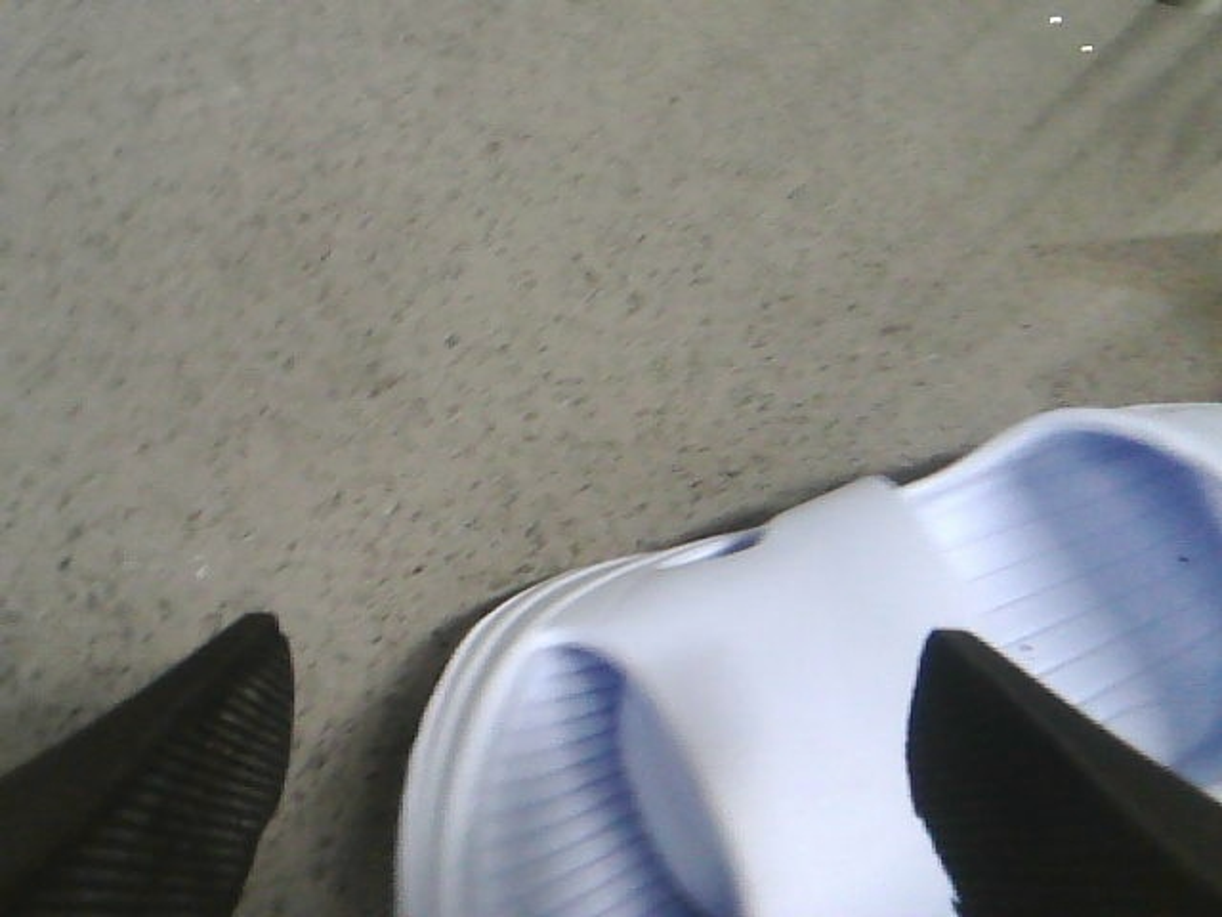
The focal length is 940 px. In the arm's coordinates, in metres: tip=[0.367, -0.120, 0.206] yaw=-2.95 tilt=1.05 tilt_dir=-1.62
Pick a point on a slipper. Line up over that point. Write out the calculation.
Slipper: pixel (669, 734)
Spot straight below the gripper: (494, 782)
Error right in the image ~ 0.028 m
Error up in the image ~ 0.010 m
Image right, in the arm's axes = (cos(yaw), sin(yaw)) = (cos(-2.95), sin(-2.95)) = (-0.982, -0.190)
Image up, in the arm's axes = (-sin(yaw), cos(yaw)) = (0.190, -0.982)
Move = error right * image right + error up * image up = 0.028 * (-0.982, -0.190) + 0.010 * (0.190, -0.982) = (-0.026, -0.015) m
Target = tip + move = (0.367, -0.120) + (-0.026, -0.015) = (0.341, -0.135) m
Distance to move = sqrt((-0.026)**2 + (-0.015)**2) = 0.030 m
Lined up before moving (within 0.02 m)? 0.030 >= 0.02, so no
